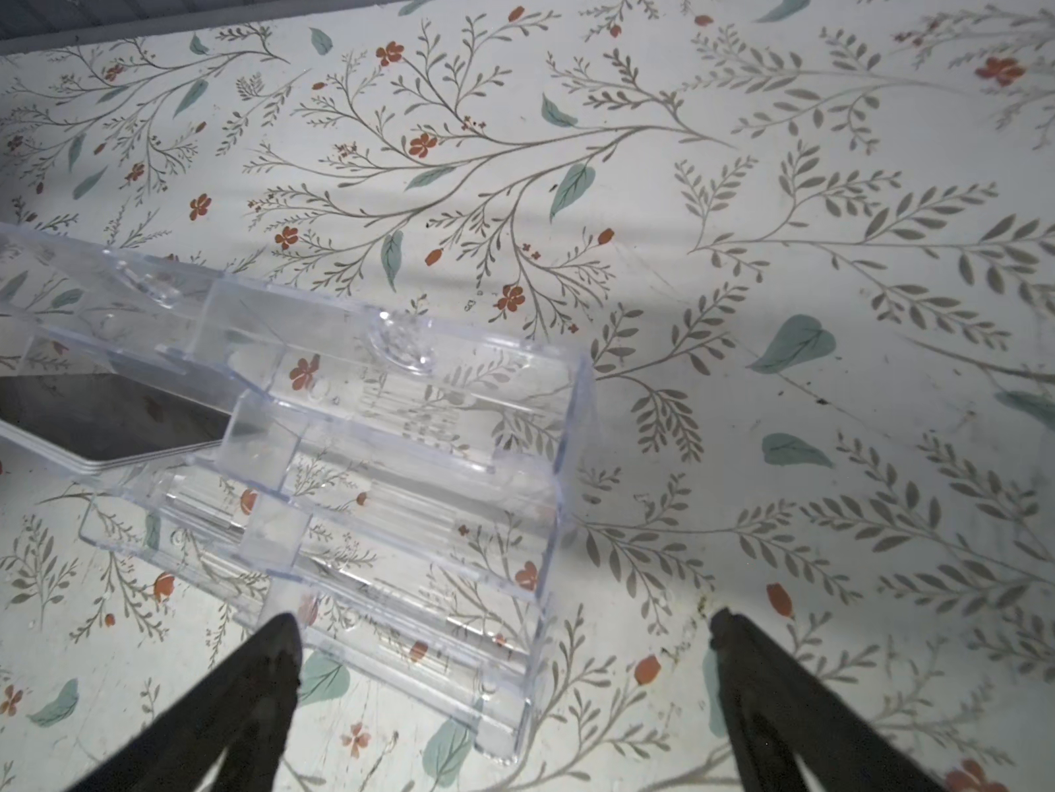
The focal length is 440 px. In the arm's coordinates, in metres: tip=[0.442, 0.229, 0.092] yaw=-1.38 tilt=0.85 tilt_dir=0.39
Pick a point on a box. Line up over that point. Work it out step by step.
Box: pixel (518, 685)
Where the gripper would land: (560, 612)
Offset right in the picture ≈ -0.016 m
Offset up in the picture ≈ -0.022 m
Picture right, in the arm's axes = (cos(yaw), sin(yaw)) = (cos(-1.38), sin(-1.38)) = (0.190, -0.982)
Picture up, in the arm's axes = (-sin(yaw), cos(yaw)) = (0.982, 0.190)
Move = offset right × picture right + offset up × picture up = -0.016 × (0.190, -0.982) + (-0.022) × (0.982, 0.190) = (-0.025, 0.012) m
Target = tip + move = (0.442, 0.229) + (-0.025, 0.012) = (0.417, 0.241) m
Length of the move = √((-0.025)² + 0.012²) = 0.028 m
Already lined up (within 0.02 m)? 0.028 ≥ 0.02, so no
